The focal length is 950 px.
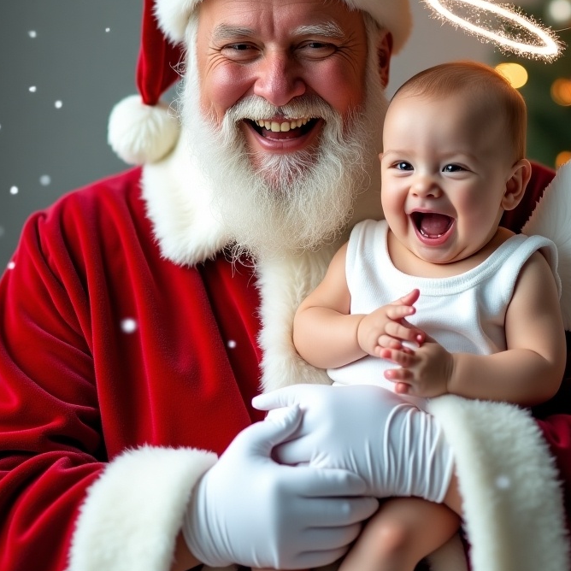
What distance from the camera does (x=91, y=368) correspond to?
1.71 meters

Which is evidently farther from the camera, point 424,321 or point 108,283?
point 108,283

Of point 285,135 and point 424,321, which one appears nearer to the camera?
point 424,321

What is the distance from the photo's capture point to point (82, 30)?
10.3ft

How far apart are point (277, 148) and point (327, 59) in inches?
7.5

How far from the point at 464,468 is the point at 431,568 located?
0.20 meters

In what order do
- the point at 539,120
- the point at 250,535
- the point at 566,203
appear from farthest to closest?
the point at 539,120, the point at 566,203, the point at 250,535

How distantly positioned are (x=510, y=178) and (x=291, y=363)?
490mm

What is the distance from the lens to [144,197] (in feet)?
6.31

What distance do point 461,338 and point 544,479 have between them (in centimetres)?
24

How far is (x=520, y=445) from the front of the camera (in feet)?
4.57

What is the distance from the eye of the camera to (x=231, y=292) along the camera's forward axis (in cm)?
181

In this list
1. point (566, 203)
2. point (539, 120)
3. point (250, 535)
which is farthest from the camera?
point (539, 120)

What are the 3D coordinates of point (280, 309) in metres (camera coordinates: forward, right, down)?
(1.73, -0.01, 0.04)

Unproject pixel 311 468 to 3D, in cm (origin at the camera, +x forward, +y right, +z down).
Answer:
(137, 4, 26)

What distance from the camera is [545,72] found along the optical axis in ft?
9.40

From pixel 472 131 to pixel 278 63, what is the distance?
409 millimetres

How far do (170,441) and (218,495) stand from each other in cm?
27

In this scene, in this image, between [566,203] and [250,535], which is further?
[566,203]

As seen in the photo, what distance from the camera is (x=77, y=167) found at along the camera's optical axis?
128 inches

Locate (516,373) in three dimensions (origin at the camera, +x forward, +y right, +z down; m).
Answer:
(1.42, 0.35, 0.13)

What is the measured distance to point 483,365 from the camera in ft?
4.66

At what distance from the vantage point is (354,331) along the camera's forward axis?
1490mm
